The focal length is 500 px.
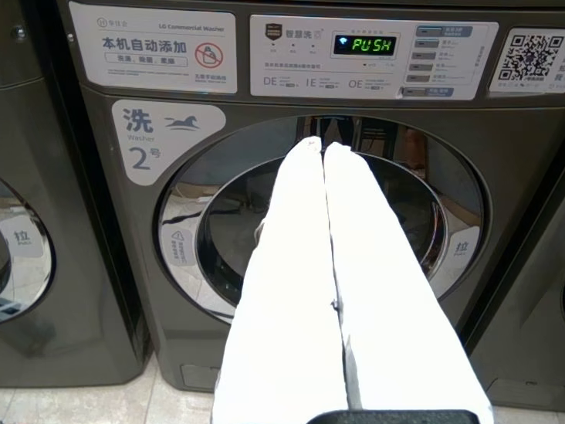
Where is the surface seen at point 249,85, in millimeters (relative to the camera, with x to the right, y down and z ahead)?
(-41, -158, 621)

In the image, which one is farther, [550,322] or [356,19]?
[550,322]

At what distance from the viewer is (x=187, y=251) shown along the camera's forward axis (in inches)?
34.05

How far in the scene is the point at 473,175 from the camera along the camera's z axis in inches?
29.41

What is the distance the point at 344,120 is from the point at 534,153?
0.944ft

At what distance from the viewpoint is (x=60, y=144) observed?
2.424 feet

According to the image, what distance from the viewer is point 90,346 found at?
3.716 ft

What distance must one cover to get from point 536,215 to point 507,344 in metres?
0.343

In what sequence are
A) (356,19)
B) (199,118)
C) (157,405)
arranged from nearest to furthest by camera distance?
(356,19)
(199,118)
(157,405)

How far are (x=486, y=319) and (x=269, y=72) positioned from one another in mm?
751

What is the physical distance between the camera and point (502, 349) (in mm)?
1086

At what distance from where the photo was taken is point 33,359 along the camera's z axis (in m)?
1.148

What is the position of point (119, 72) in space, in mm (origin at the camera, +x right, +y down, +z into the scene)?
(-202, -173, 614)

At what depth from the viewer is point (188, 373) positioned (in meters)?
1.185

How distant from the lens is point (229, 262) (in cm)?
89.9

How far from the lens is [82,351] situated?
113.9cm

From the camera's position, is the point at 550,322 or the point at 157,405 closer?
the point at 550,322

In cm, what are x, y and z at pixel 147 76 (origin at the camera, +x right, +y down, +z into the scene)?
(-16.7, -16.7, 61.6)

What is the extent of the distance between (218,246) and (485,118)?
1.529 ft

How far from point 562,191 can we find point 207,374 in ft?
2.738

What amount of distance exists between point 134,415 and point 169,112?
876 mm

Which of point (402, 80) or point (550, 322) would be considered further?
point (550, 322)

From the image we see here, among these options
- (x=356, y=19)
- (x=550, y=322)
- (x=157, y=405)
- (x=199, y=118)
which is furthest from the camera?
(x=157, y=405)
